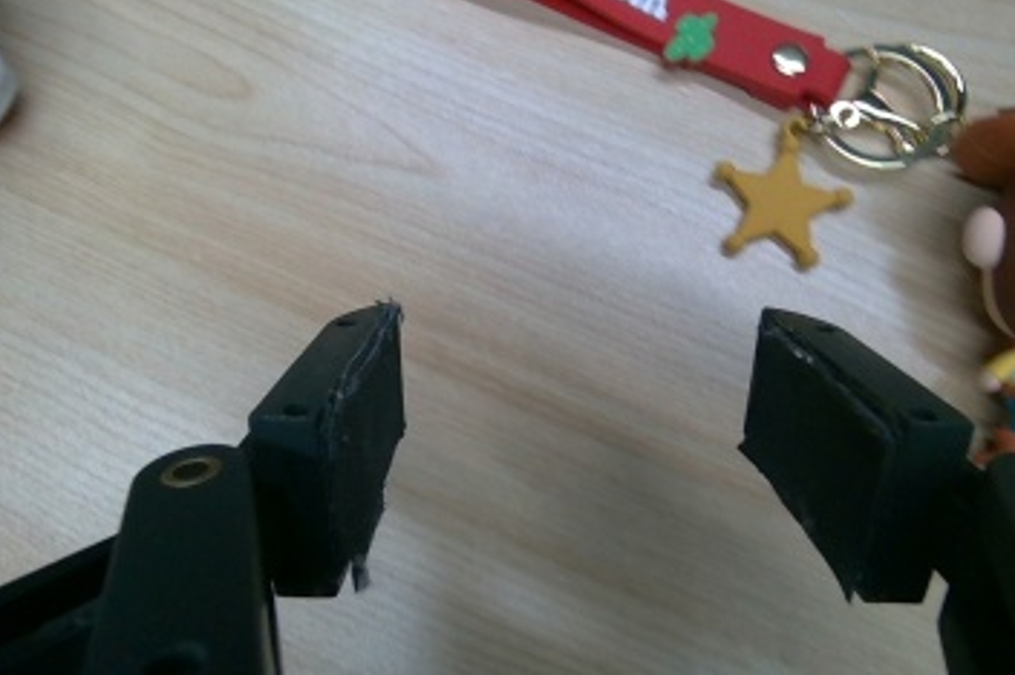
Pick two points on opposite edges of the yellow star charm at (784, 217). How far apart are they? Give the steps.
Real size ≈ 2.3 cm
Edge pixels: (758, 174), (814, 264)
Size in pixels = √((814 - 758)² + (264 - 174)²) = 106 px
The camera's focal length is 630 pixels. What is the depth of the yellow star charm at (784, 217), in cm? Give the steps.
Distance = focal length × real size / size in pixels = 630 × 2.3 / 106 = 13.7 cm
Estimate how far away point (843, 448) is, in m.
0.07
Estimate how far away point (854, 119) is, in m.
0.14
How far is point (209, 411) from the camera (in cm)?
13.3
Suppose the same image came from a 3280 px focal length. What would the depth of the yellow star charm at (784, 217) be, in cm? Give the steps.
Distance = focal length × real size / size in pixels = 3280 × 2.3 / 106 = 71.2 cm
